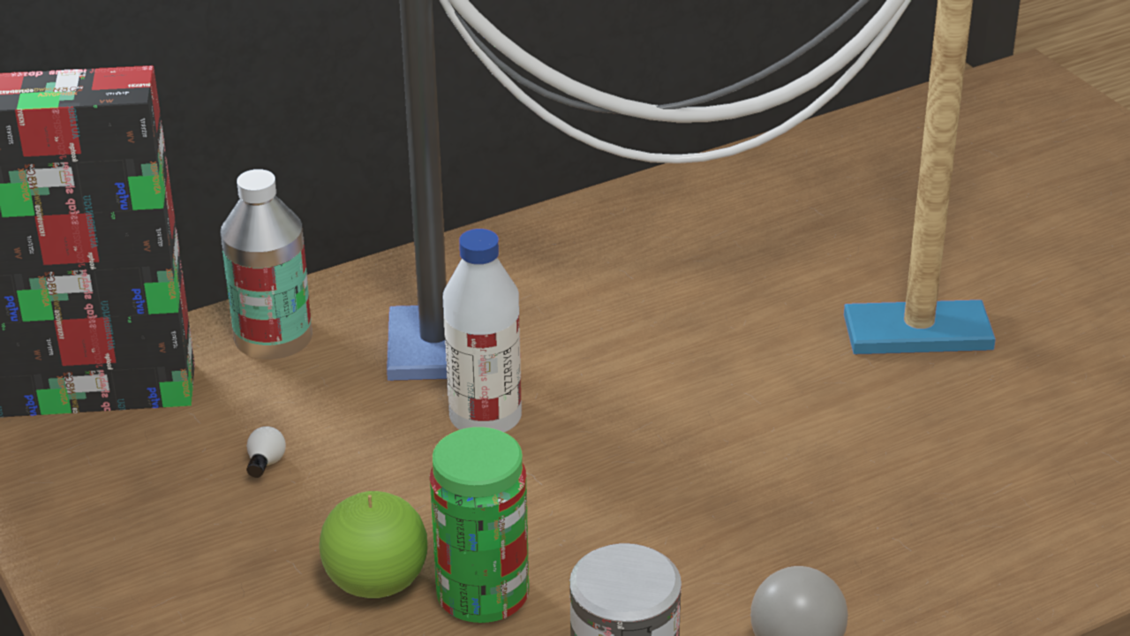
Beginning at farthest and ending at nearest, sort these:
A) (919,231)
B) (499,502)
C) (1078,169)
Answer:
1. (1078,169)
2. (919,231)
3. (499,502)

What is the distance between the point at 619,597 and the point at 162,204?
0.492 m

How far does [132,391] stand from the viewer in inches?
67.95

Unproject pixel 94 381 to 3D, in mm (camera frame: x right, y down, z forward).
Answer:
(-380, 51, 1716)

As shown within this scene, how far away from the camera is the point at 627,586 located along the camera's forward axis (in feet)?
4.613

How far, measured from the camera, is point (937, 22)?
64.23 inches

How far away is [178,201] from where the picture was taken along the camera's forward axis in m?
1.989

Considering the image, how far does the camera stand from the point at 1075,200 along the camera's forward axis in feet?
6.487

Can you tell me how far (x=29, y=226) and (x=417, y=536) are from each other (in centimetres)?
39.0

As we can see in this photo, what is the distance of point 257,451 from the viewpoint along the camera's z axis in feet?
5.439

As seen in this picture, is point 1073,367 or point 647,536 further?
point 1073,367

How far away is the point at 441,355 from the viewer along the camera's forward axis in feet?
5.802

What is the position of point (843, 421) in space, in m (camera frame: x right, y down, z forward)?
(0.225, 0.084, 1.718)

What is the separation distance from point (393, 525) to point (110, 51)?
1.931ft

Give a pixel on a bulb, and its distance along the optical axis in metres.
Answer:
(264, 450), 1.658 metres

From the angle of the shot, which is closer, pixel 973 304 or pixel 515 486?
pixel 515 486

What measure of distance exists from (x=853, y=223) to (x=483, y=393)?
449 millimetres

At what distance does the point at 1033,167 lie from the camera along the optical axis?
202.5 centimetres
